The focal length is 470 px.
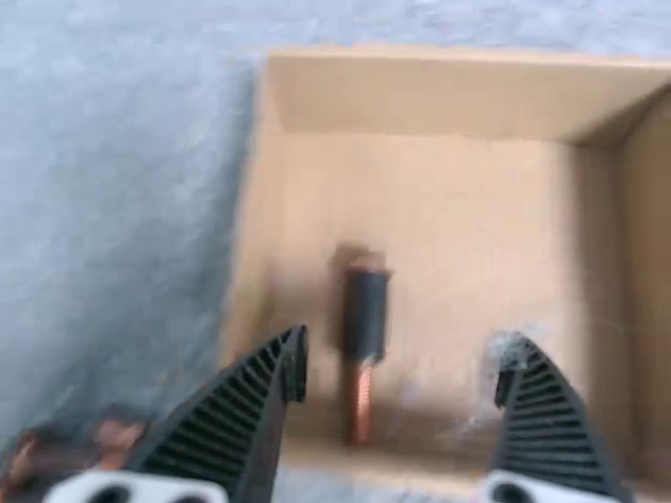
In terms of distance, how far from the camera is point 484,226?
20.8 centimetres

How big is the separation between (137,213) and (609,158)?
0.717ft

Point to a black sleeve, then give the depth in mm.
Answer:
[364,315], 183 mm

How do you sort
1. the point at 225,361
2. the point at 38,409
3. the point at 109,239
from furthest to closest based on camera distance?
the point at 109,239, the point at 38,409, the point at 225,361

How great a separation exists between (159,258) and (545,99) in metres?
0.179

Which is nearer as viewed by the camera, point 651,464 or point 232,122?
point 651,464

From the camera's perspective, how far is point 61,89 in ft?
0.807

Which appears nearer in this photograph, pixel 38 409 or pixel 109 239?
pixel 38 409

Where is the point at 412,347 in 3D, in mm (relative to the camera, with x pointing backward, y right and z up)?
(-193, 27, -39)

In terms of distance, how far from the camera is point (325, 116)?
21.6 centimetres

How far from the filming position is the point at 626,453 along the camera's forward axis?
17.7cm

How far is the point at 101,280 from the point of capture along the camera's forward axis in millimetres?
212

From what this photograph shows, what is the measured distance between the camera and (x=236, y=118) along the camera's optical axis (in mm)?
234

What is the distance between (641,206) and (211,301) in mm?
184

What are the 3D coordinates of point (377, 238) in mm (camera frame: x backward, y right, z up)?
(-208, 13, 6)

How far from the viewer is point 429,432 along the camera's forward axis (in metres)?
0.183

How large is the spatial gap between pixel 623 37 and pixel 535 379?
215mm

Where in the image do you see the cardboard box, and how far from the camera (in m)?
(440, 94), 0.196 m

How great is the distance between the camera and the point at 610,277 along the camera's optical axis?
0.651 feet
